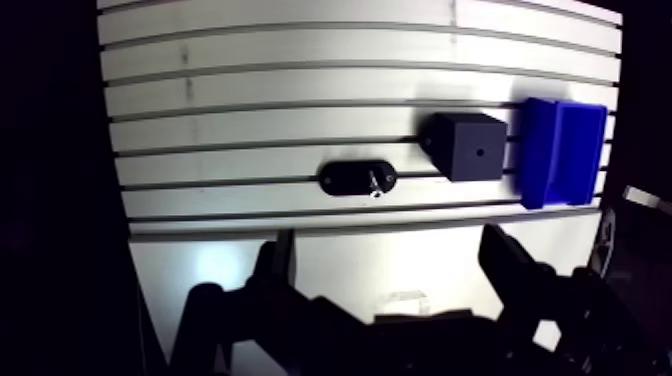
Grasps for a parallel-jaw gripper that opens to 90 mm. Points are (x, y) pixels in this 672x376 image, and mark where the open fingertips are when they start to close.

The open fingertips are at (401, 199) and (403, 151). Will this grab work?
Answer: No

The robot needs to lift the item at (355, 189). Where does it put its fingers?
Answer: [[364, 158], [366, 207]]

